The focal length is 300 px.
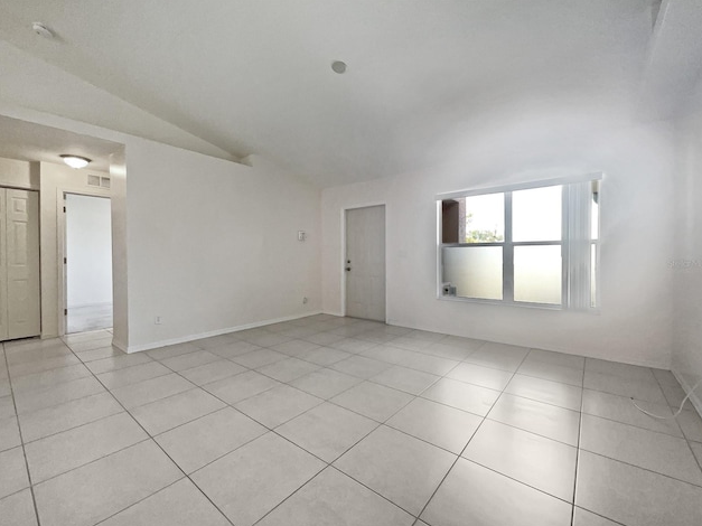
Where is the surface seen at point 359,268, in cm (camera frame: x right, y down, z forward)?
(17, 10, 573)

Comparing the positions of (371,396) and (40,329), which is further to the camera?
(40,329)

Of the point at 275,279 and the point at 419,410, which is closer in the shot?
the point at 419,410

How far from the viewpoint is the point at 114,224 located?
13.2 feet

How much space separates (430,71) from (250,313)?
13.9 feet

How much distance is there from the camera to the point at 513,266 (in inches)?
155

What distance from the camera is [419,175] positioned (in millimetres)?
4740

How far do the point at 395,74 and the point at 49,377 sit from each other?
459 cm

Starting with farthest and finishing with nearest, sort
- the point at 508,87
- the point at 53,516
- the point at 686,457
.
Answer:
1. the point at 508,87
2. the point at 686,457
3. the point at 53,516

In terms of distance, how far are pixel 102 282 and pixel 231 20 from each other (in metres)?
7.48

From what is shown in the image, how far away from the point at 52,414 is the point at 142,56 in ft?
11.5

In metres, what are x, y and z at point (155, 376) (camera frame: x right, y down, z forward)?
(-1.96, 1.14, 2.98)

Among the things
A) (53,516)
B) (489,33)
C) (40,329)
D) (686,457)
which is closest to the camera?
(53,516)

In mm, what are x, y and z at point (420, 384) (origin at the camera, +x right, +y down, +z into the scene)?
(645, 1128, 2755)

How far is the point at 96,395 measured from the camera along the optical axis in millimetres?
2571

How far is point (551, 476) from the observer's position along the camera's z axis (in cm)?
161

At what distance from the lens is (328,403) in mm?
2409

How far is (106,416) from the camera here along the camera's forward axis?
87.7 inches

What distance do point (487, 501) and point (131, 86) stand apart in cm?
526

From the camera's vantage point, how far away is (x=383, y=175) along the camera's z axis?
5.09 m

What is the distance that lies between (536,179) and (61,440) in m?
5.05

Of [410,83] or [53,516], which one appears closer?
[53,516]

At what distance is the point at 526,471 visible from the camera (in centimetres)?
164
